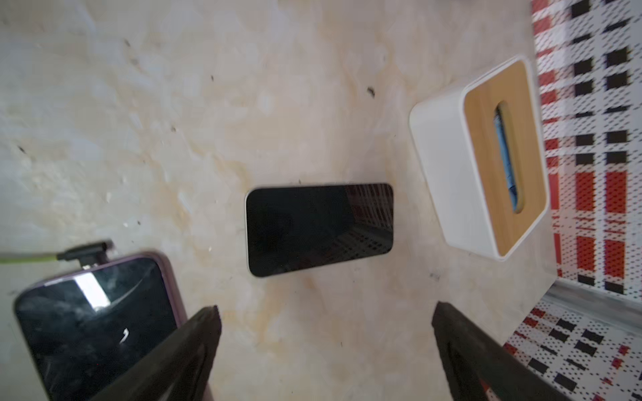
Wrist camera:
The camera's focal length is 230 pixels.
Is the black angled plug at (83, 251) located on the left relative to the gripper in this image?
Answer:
yes
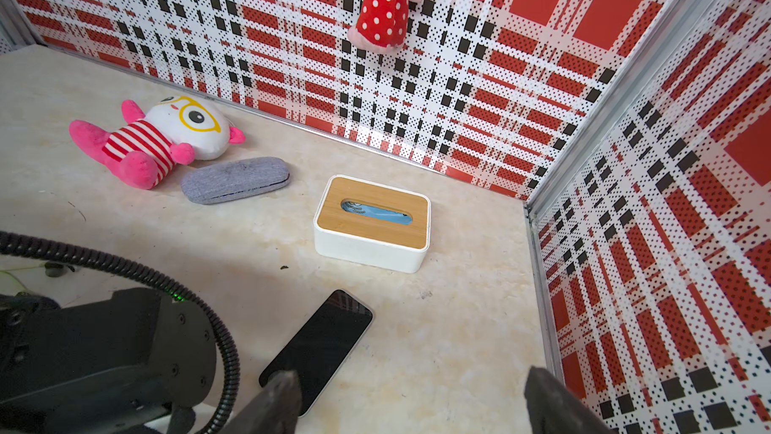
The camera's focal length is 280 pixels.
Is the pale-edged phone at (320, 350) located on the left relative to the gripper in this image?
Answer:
yes
